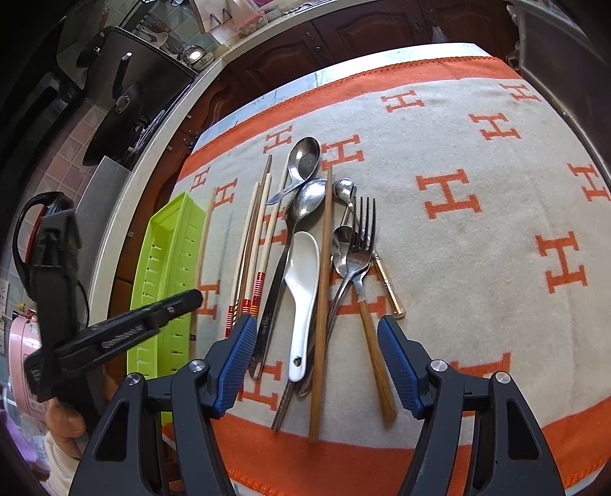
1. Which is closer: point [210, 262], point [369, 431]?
point [369, 431]
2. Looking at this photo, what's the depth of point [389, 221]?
approx. 18.2 centimetres
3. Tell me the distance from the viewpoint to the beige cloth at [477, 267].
approx. 13.9 centimetres
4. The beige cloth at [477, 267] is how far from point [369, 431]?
approx. 14.1 centimetres
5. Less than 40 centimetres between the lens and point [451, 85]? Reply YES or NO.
YES
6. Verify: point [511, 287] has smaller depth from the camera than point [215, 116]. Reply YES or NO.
YES
